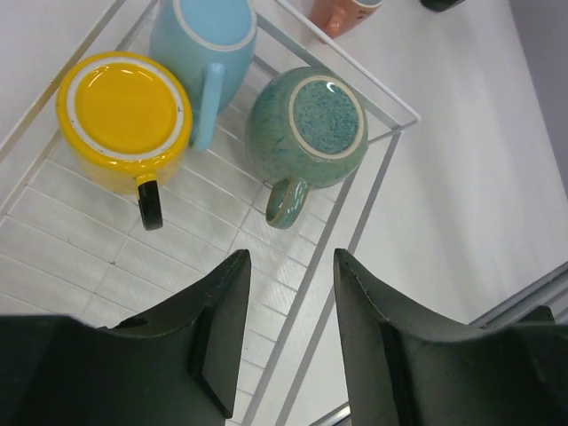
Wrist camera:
1. Suppose you drive the end effector forward by 30cm. Would you still come up short of the teal-green cup seen at (306, 139)? Yes or no?
no
2. What's the camera depth reading for the yellow cup seen at (125, 117)? Roughly is fine.
22cm
3. The teal-green cup seen at (306, 139), relative to the gripper: left side or right side?
right
4. Lateral offset, tool tip to the yellow cup seen at (125, 117)? Roughly is fine.
left by 11cm
